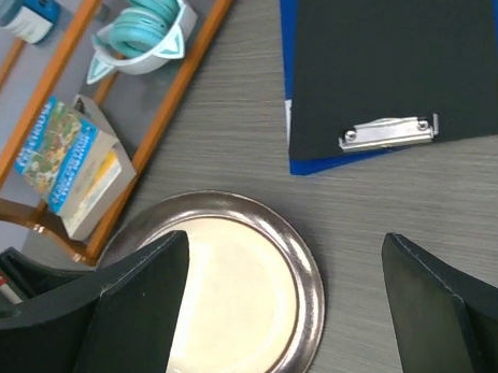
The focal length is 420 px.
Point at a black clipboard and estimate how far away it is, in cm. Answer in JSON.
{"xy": [398, 41], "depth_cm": 44.6}
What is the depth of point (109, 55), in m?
0.60
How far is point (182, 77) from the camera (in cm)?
58.0
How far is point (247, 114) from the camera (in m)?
0.53
